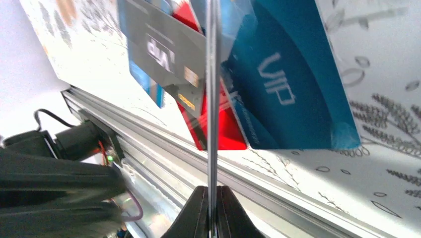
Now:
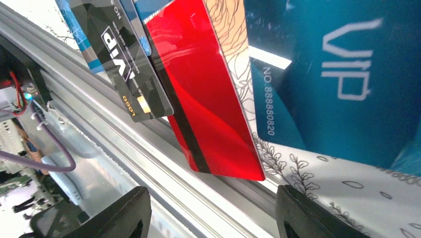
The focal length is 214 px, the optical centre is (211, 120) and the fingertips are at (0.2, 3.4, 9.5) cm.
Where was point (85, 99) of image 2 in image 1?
[146, 152]
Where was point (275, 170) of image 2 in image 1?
[273, 173]
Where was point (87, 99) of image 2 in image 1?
[148, 151]
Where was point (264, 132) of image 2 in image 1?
[253, 142]
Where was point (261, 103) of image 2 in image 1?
[243, 120]
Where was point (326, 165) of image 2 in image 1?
[299, 157]
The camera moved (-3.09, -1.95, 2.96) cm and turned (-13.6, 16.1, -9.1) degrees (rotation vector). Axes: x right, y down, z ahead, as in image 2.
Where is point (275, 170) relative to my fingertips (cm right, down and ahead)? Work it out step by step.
Match in image 1: (273, 173)
Lens distortion: small
Corrected for the turn = (273, 173) rotated by (13.6, -16.1, 9.1) degrees = (206, 124)
Shift in x = 206 - 275 = -69 px
Pixels from centre = 206 - 211 = -5 px
Depth = (focal length × move right - pixels from centre × move ahead) / shift = (214 × (-3.09) - (-5) × 2.96) / (-69) = (-661.26 - (-14.8)) / (-69) = -646.46 / (-69) = 9.4 cm
Right of the camera = (x - centre x) × depth / focal length = (275 - 211) × 9.4 / 214 = 2.8 cm
Down from the camera = (y - centre y) × depth / focal length = (170 - 120) × 9.4 / 214 = 2.2 cm
Offset = (right, down, depth) - fingertips = (2.8, 2.2, 9.4) - (0.2, 3.4, 9.5) = (2.6, -1.2, -0.1) cm
Between the fingers? maybe
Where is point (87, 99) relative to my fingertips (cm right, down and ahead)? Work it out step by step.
Match in image 1: (148, 151)
Lens distortion: small
Corrected for the turn = (148, 151) rotated by (13.6, -16.1, 9.1) degrees = (74, 83)
Shift in y = 83 - 99 = -16 px
Pixels from centre = 83 - 120 = -37 px
Depth = (focal length × move down - pixels from centre × move ahead) / shift = (214 × (-1.95) - (-37) × 2.96) / (-16) = (-417.3 - (-109.52)) / (-16) = -307.78 / (-16) = 19.2 cm
Right of the camera ≈ -11.3 cm
Down from the camera ≈ -1.9 cm
Offset = (right, down, depth) - fingertips = (-11.3, -1.9, 19.2) - (0.2, 3.4, 9.5) = (-11.5, -5.3, 9.7) cm
Between the fingers? no
